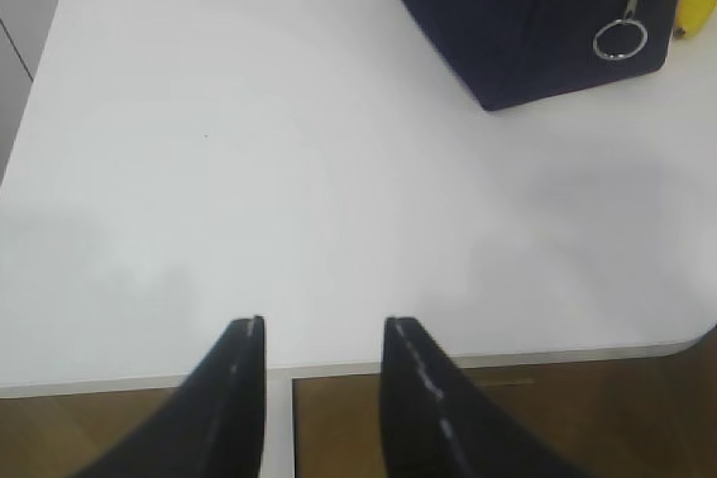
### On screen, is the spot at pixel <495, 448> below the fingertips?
Yes

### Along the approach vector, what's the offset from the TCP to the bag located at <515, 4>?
280mm

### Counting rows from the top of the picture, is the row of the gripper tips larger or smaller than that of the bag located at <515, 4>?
Larger

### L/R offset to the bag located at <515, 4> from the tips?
Right 113mm

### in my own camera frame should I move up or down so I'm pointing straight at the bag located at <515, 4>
Up

